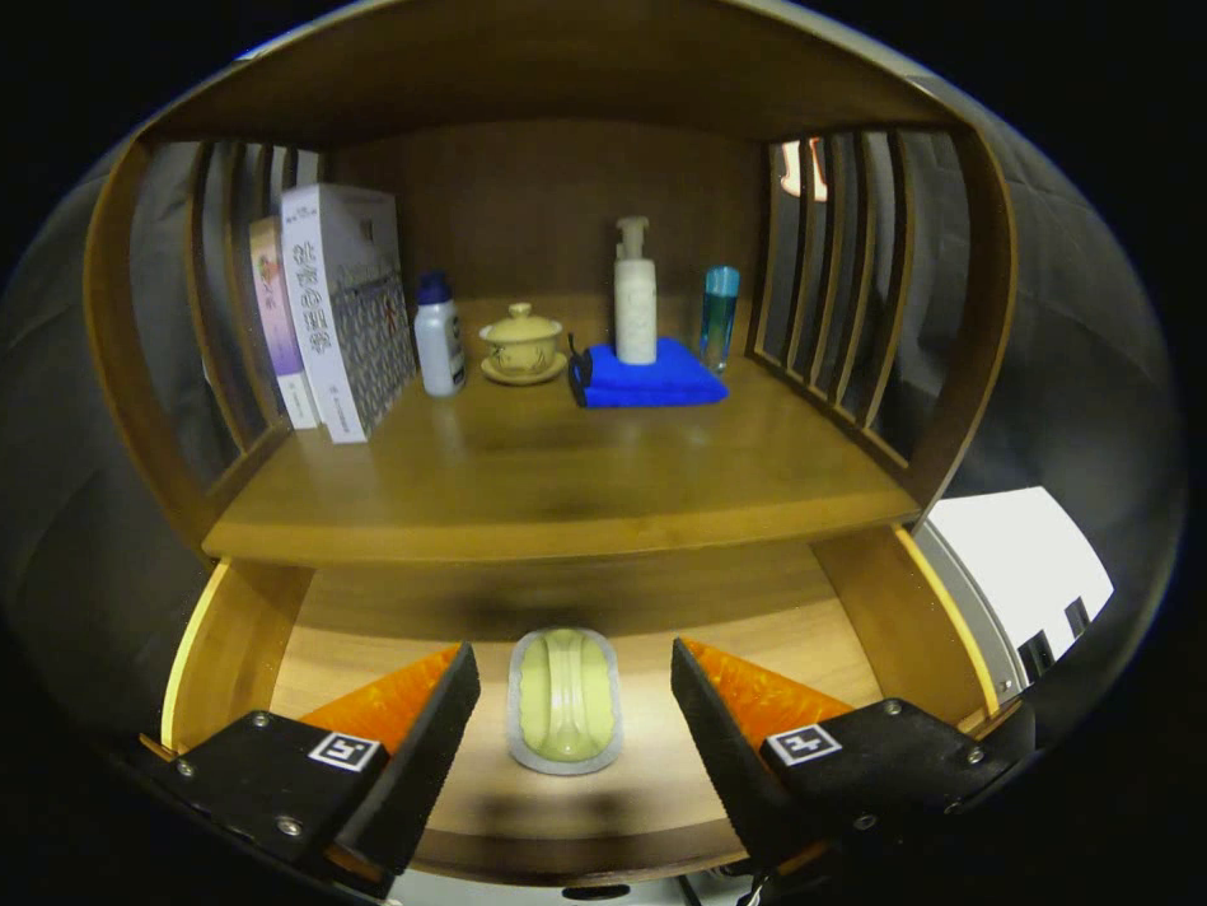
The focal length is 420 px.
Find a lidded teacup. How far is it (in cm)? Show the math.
Location: (522, 341)
Edge pixels: (484, 347), (559, 342)
Apparent size = sqrt((559 - 484)^2 + (347 - 342)^2) = 75 px
Real size ≈ 7.0 cm
Distance from the camera = focal length * real size / apparent size = 420 * 7.0 / 75 = 39.2 cm
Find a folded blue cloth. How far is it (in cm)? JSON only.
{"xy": [653, 378], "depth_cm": 36.3}
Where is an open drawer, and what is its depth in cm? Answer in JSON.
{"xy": [888, 611], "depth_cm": 23.3}
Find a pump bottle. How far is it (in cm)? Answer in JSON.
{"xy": [635, 295], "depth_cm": 37.1}
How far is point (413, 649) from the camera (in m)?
0.278
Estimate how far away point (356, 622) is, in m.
0.293
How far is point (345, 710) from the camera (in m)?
0.085
